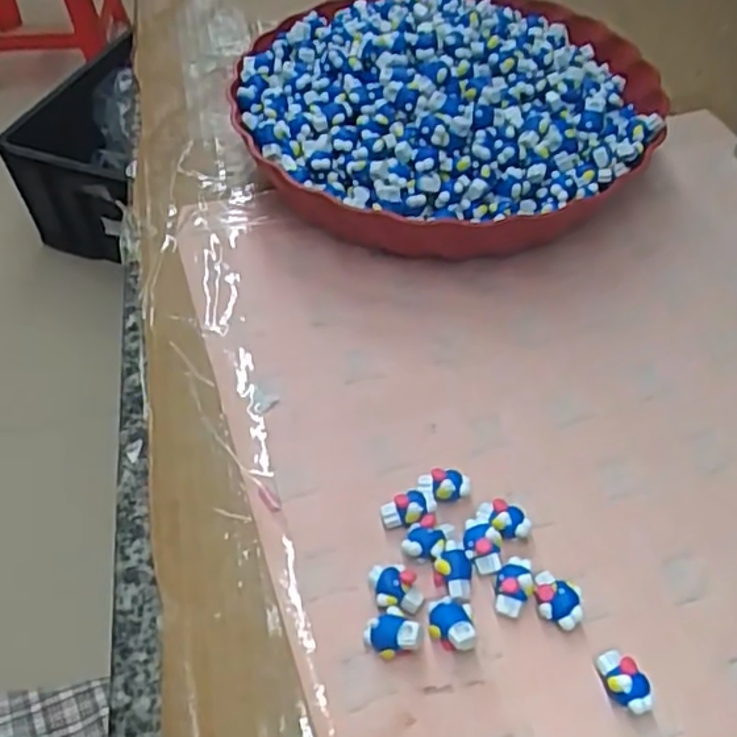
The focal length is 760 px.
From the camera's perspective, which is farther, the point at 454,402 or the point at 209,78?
the point at 209,78

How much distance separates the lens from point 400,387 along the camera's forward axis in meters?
0.36

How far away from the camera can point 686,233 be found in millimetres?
443

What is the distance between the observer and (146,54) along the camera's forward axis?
1.928 feet

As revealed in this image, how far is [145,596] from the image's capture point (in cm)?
30.4

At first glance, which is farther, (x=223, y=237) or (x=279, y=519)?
(x=223, y=237)

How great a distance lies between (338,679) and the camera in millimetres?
274

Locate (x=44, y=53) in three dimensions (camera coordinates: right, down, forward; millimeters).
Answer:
(-880, -855, 2072)

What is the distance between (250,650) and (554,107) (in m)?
0.32

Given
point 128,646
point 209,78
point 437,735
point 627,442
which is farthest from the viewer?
point 209,78

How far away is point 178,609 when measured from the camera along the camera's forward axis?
0.958 ft

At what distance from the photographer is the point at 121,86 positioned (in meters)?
1.64

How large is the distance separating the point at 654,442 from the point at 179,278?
252 millimetres

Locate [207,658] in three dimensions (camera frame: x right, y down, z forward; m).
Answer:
(-0.059, 0.106, 0.279)

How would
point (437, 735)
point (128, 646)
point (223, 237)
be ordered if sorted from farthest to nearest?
point (223, 237), point (128, 646), point (437, 735)

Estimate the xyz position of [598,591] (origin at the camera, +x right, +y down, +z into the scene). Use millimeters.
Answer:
(89, 87, 296)

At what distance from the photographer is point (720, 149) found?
494mm

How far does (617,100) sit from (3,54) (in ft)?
7.06

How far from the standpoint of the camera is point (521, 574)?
28.6 cm

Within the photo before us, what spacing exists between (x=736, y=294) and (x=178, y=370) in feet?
0.97

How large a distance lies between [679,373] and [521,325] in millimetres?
80

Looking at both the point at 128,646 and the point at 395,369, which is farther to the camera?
the point at 395,369

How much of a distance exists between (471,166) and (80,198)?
120.6 centimetres
